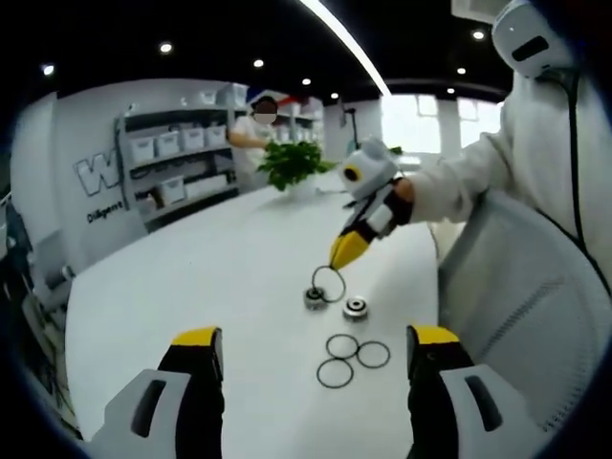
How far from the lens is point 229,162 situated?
9.517ft

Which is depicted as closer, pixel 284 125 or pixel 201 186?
pixel 201 186

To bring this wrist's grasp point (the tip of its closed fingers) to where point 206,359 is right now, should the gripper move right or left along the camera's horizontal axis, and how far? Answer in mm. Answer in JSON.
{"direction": "left", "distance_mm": 49}

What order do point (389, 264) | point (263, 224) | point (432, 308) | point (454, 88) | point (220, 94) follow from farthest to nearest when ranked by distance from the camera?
point (454, 88) → point (220, 94) → point (263, 224) → point (389, 264) → point (432, 308)

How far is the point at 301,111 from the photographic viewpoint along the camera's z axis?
3.80 meters

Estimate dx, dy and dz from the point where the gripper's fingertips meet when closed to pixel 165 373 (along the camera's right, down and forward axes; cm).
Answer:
(-6.0, -0.5, -6.7)

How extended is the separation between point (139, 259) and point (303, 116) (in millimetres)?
4020

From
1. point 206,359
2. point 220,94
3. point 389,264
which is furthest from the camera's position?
point 220,94

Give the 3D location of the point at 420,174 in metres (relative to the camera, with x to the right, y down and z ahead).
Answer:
(0.178, -0.097, 0.289)

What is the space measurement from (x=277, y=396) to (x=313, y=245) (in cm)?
39.1

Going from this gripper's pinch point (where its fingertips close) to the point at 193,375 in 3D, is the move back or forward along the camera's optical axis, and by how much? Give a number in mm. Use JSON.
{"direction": "back", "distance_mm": 61}

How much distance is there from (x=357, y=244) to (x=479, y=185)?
0.27 m

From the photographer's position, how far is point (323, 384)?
0.620 feet

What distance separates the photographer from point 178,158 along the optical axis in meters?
2.14

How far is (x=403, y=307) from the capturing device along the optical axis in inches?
11.42

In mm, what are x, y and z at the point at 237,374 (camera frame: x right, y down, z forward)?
(-95, 182, 204)

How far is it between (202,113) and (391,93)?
4.71m

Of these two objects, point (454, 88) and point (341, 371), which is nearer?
point (341, 371)

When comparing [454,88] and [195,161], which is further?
[454,88]

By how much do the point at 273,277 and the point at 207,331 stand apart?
324mm

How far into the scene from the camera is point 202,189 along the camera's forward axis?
233.0cm

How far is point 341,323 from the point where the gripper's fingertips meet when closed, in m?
0.19

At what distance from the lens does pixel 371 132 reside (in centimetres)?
482.2

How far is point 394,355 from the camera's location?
21.2 cm

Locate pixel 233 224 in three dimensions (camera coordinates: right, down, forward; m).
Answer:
(-0.311, -0.038, 0.773)

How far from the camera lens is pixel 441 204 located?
28.2cm

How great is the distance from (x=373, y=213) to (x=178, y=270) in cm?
50.9
